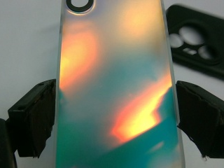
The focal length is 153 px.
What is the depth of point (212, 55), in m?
0.15
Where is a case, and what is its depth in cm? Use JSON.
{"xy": [115, 87], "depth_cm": 7.9}
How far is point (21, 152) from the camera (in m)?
0.07
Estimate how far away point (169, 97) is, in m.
0.08
